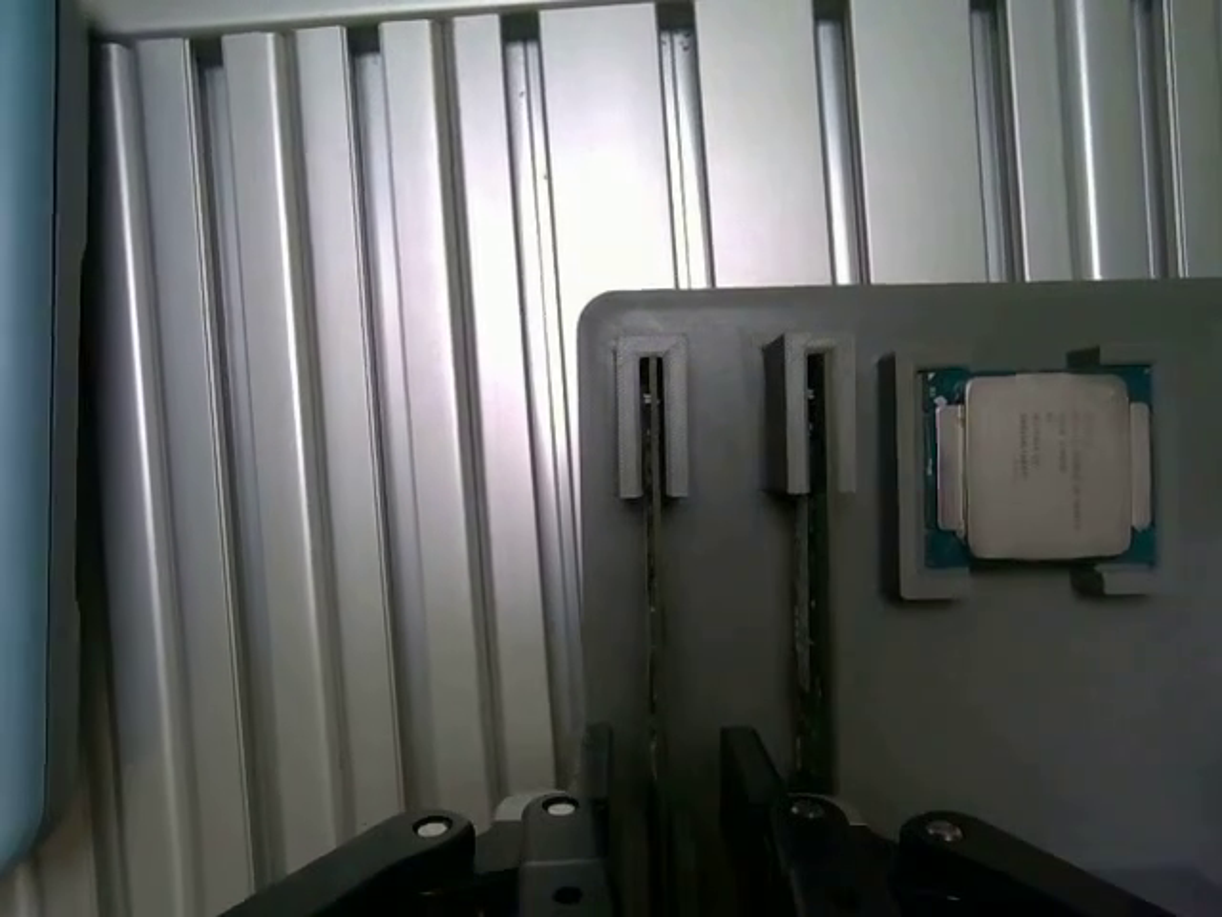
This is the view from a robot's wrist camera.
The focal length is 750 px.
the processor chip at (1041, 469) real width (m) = 0.039
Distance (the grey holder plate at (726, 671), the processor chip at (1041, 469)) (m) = 0.086
